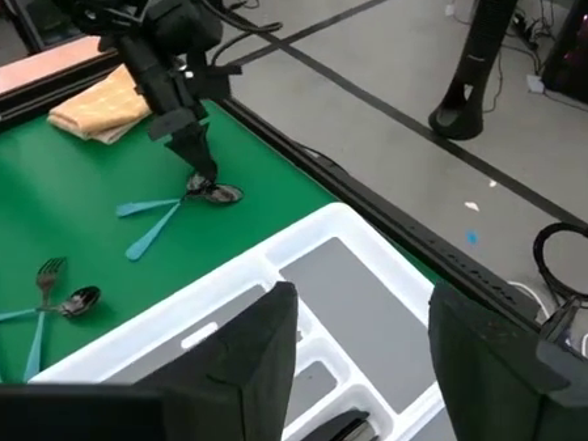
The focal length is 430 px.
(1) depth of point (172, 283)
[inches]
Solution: The depth is 20.4 in.
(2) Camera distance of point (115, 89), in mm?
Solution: Maybe 714 mm.
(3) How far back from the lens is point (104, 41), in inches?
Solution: Close to 21.4 in.
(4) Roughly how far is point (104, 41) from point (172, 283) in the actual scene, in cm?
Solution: Straight line: 31.4 cm.
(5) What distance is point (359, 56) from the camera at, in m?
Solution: Roughly 2.405 m from the viewpoint.
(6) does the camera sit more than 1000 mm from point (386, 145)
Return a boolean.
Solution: True
